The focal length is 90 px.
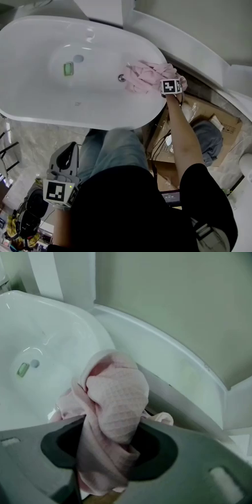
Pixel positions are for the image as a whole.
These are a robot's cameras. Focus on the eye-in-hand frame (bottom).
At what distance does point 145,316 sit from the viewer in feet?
1.044

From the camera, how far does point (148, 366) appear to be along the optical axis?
0.987ft

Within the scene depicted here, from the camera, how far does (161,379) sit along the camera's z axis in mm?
295

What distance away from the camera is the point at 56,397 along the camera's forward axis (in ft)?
1.345

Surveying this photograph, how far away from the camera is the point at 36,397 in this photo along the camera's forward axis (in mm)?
363

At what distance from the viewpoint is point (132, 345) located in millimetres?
320

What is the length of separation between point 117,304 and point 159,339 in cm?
24.7

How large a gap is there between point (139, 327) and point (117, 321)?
0.102 metres

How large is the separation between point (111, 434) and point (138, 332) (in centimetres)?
37.3

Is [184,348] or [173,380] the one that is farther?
[184,348]

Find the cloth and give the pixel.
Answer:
(116, 395)

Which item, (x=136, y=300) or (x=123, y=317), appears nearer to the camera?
(x=136, y=300)

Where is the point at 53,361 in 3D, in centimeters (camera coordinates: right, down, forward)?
(-48.6, -11.1, 44.3)

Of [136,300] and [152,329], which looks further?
[152,329]

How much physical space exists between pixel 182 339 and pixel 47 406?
794mm

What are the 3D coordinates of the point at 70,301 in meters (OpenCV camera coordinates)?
(-0.193, -0.295, 0.211)

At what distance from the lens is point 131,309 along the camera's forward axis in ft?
1.035

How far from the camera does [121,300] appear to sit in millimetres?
290
